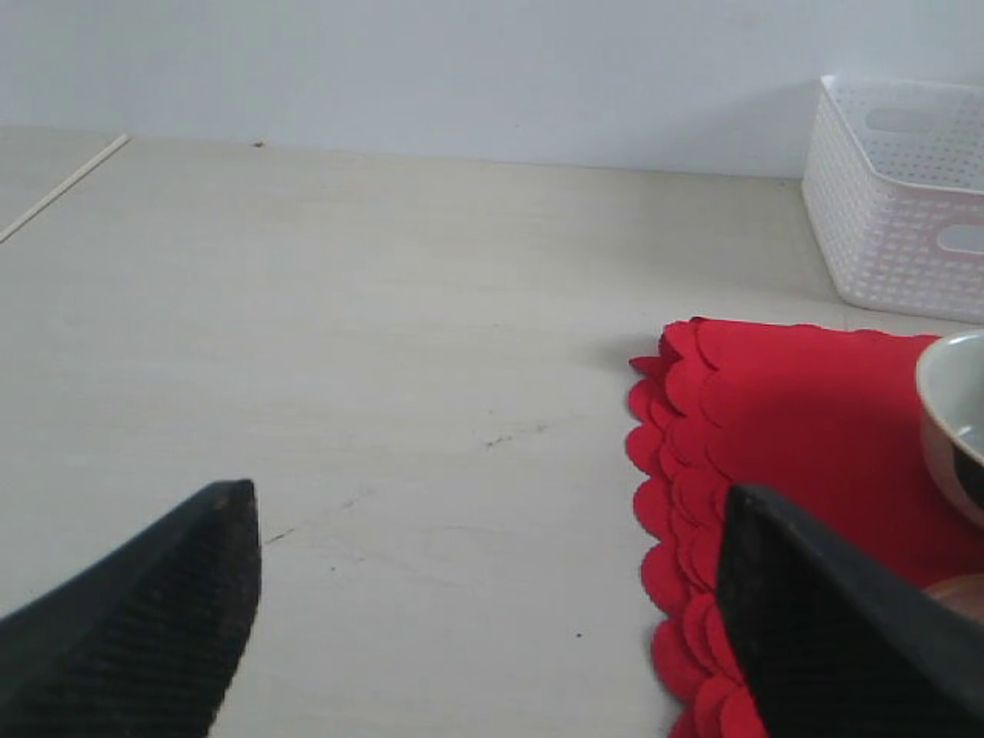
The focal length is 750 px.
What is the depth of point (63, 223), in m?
0.50
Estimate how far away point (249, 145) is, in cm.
62.4
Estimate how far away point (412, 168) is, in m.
0.60
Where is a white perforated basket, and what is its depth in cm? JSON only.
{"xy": [894, 183], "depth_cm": 40.0}
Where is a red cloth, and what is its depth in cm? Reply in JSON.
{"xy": [804, 411], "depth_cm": 35.0}
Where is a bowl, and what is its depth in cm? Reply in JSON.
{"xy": [950, 365], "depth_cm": 32.6}
